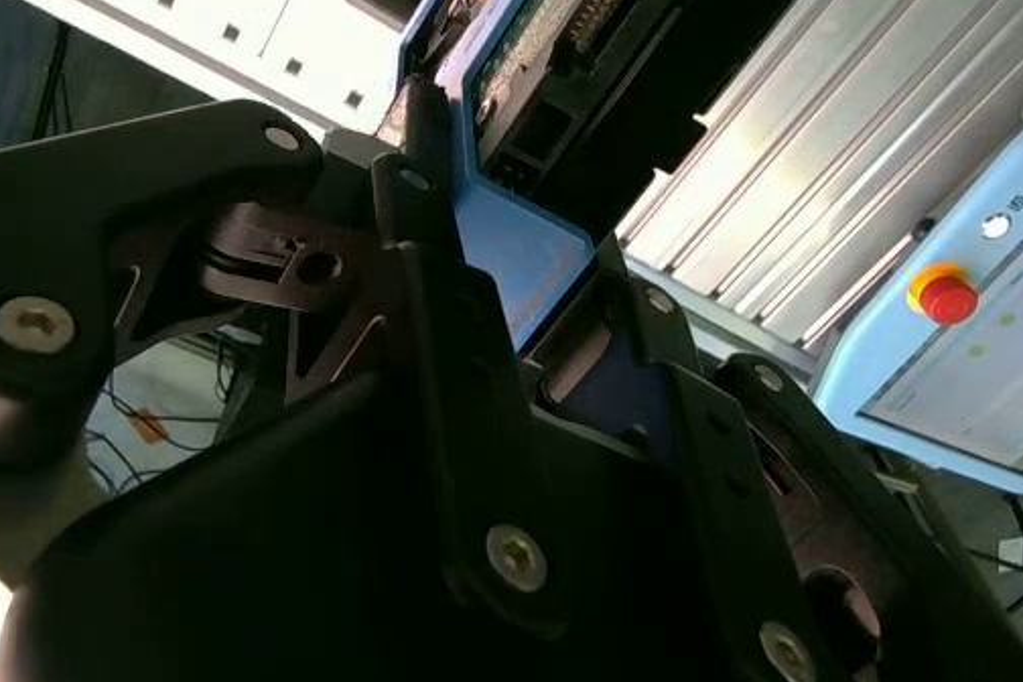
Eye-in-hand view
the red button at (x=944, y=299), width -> 36 mm
